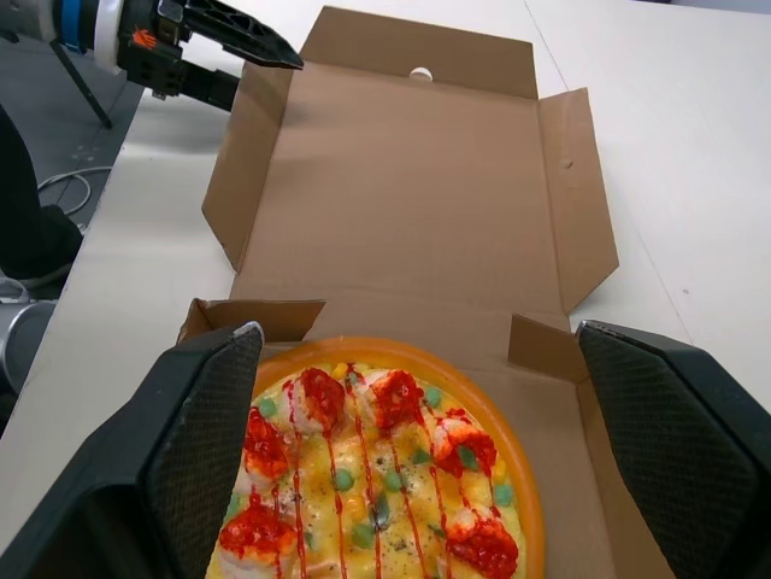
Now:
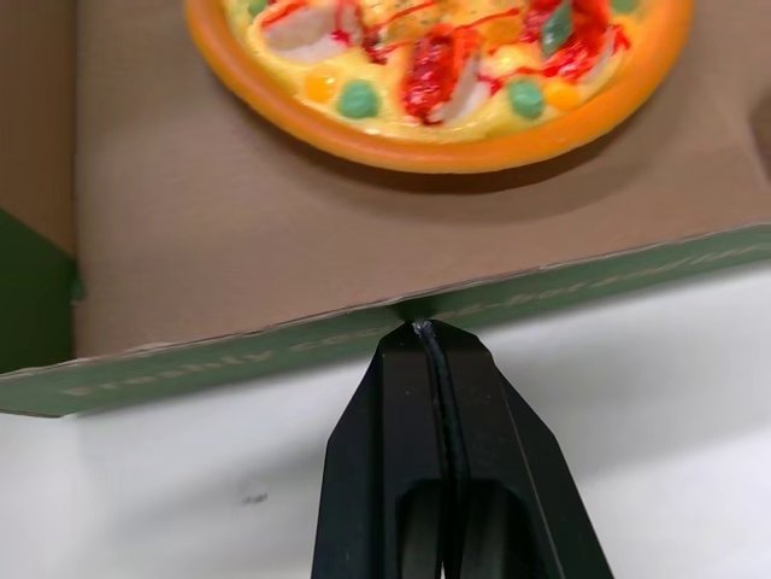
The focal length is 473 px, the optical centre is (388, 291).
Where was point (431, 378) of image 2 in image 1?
on the gripper
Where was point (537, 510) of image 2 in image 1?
on the gripper
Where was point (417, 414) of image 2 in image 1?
on the gripper
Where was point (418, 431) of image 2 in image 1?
on the gripper
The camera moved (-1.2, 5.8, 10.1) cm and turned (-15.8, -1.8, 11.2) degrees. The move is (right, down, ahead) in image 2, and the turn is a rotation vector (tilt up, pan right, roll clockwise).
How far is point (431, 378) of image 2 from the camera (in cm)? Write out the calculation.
Match in image 1: it moves with the camera, so can't triangulate
Depth ≈ 7.5 cm
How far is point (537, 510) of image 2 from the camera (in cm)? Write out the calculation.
Match in image 1: it moves with the camera, so can't triangulate
Depth ≈ 5.5 cm
